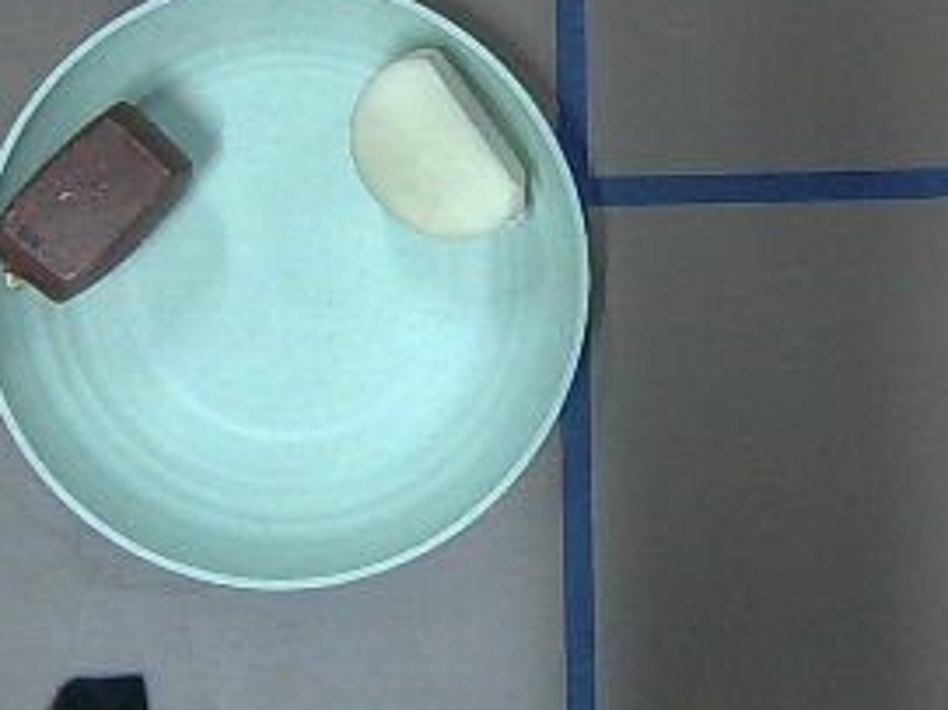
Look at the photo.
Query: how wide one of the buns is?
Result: approximately 2 inches
